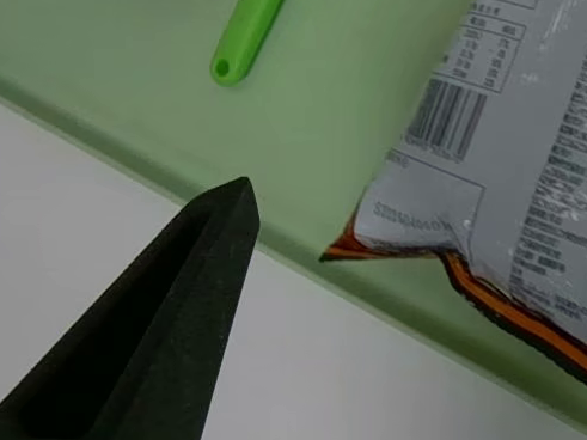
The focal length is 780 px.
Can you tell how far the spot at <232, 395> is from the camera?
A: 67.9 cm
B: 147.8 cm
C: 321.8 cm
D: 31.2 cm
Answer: D
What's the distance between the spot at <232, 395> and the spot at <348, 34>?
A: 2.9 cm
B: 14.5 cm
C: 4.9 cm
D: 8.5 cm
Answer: B
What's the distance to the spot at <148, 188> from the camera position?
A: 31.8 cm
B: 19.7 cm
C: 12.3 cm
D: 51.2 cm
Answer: A
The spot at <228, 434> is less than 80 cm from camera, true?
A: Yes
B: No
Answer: A
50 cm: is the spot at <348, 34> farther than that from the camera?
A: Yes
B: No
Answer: B
